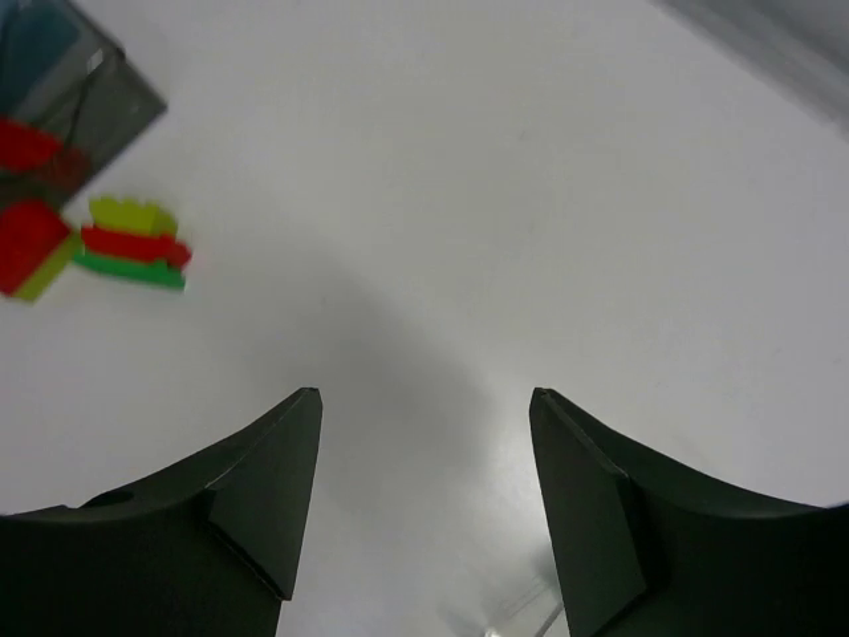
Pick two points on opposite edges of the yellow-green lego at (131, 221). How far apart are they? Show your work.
Actual size ~ 2.3 cm
Endpoints: (130, 233), (135, 200)
Size in pixels = sqrt((135 - 130)**2 + (233 - 200)**2) = 33 px
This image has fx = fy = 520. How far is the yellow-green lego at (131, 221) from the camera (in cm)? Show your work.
Depth = focal length * actual size / size in pixels = 520 * 2.3 / 33 = 36.2 cm
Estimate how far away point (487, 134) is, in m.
0.38
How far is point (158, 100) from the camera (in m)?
0.39
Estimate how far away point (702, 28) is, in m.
0.40
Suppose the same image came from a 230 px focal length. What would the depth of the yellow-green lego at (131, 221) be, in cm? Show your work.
Depth = focal length * actual size / size in pixels = 230 * 2.3 / 33 = 16.0 cm
